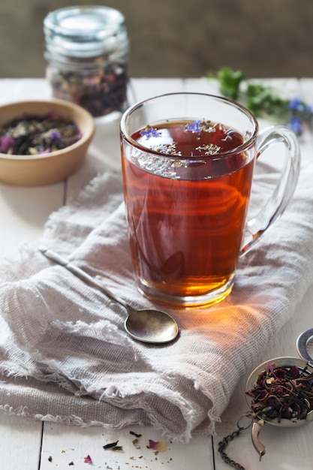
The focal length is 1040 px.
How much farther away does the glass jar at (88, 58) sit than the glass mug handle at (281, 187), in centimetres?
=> 20.0 centimeters
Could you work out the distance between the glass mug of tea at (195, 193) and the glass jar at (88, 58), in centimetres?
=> 29.9 centimeters
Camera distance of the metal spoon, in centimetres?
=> 67.2 centimeters
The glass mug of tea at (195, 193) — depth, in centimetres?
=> 64.5 centimeters
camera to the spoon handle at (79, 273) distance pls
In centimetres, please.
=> 69.9 centimeters
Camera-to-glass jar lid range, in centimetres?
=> 91.1 centimeters
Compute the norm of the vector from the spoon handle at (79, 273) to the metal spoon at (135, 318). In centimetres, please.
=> 5.4 centimeters
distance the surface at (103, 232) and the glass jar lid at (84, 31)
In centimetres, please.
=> 24.6 centimeters
